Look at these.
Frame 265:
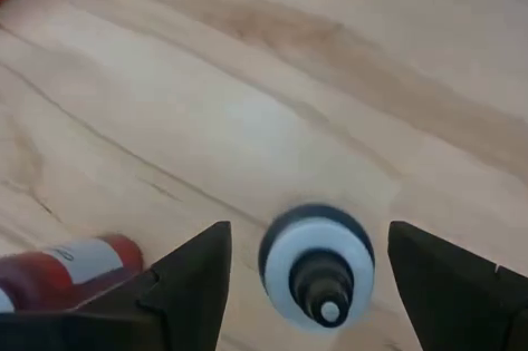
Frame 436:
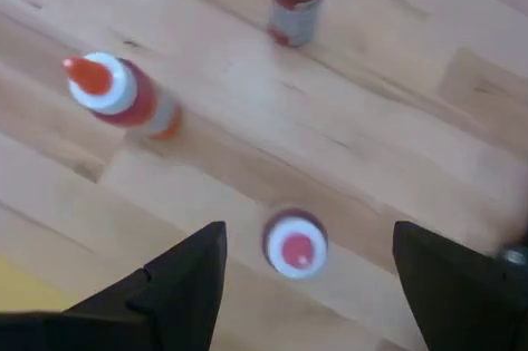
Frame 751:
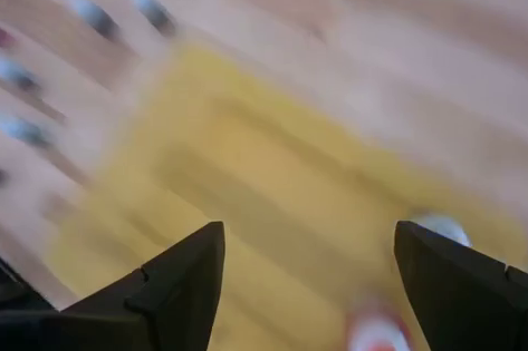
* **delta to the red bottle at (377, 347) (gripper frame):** 6.0 cm right; 14.7 cm down; 9.7 cm forward
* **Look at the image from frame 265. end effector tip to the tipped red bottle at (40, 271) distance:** 9.4 cm
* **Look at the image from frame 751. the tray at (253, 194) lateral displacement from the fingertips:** 2.9 cm left
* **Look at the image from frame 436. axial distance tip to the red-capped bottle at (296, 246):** 5.6 cm
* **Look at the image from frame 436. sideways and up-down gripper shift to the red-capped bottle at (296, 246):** 0.1 cm left; 4.0 cm down
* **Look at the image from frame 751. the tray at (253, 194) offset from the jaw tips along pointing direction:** 17.3 cm
